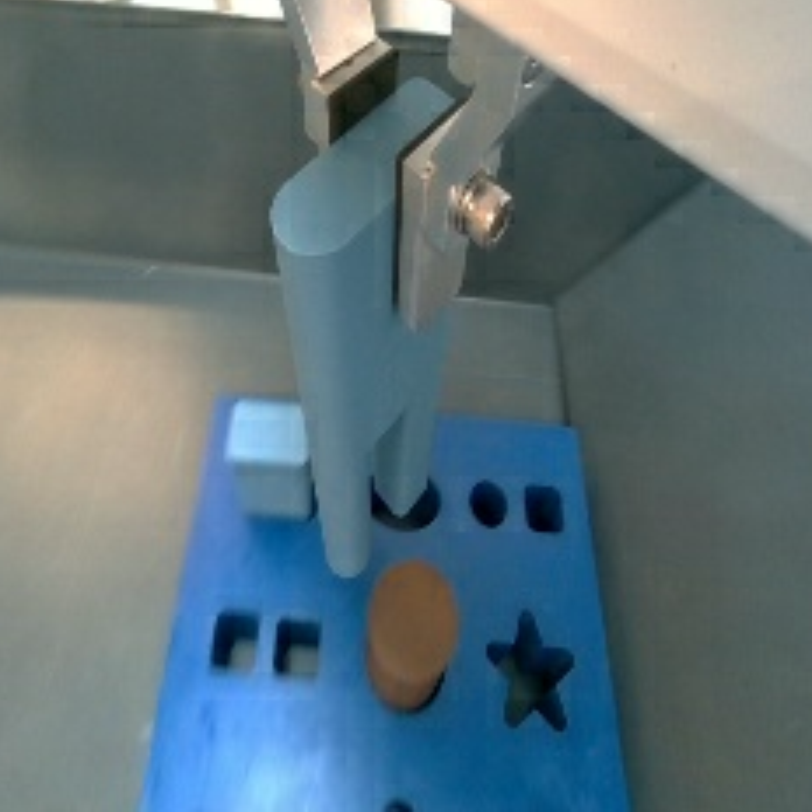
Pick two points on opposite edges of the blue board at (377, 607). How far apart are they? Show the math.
Actual span ~ 22.6 cm
Edge pixels: (180, 607), (596, 607)
Apparent span = 596 - 180 = 416 px
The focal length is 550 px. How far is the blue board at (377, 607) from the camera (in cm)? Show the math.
Distance = focal length * actual span / apparent span = 550 * 22.6 / 416 = 29.9 cm
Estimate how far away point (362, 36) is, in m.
0.137
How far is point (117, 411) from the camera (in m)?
0.396
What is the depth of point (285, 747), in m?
0.264
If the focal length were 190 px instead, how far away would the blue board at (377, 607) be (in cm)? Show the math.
Distance = focal length * actual span / apparent span = 190 * 22.6 / 416 = 10.3 cm
